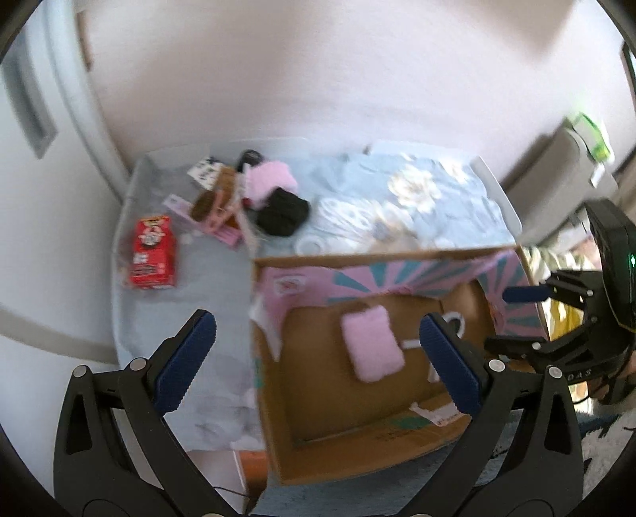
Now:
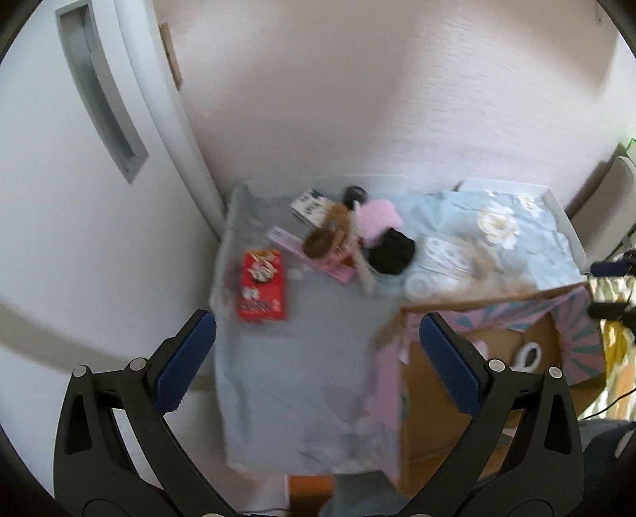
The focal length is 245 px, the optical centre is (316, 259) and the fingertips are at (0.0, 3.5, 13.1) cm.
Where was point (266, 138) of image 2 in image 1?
[164, 108]
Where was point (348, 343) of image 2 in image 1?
[233, 308]
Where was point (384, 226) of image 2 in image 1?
[273, 187]
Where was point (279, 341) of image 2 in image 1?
[168, 306]
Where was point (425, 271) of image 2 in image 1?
[320, 232]
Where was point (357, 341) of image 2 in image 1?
[242, 305]
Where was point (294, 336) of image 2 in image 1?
[182, 301]
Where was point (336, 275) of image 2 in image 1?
[222, 237]
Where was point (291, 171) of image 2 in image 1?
[189, 139]
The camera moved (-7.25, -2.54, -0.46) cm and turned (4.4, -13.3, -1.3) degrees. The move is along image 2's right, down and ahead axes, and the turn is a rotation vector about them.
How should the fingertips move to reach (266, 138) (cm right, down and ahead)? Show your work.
In image 1: (164, 108)
Lens distortion: too large to triangulate
Depth ≈ 28.8 cm
Right of the camera ≈ -6.5 cm
Down from the camera ≈ -15.9 cm
Offset = (right, down, depth) − fingertips = (-6.5, -15.9, 28.8) − (0.0, 3.5, 13.1) = (-6.5, -19.4, 15.7) cm
If I closed now, would that point be between the fingertips? no
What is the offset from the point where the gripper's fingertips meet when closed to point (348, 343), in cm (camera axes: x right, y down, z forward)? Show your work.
In image 1: (233, 308)
Lens distortion: too large to triangulate
Depth ≈ 27.9 cm
Right of the camera ≈ 3.9 cm
Down from the camera ≈ 10.1 cm
Offset = (right, down, depth) − fingertips = (3.9, 10.1, 27.9) − (0.0, 3.5, 13.1) = (3.9, 6.6, 14.8) cm
If I closed now, would that point be between the fingertips? no
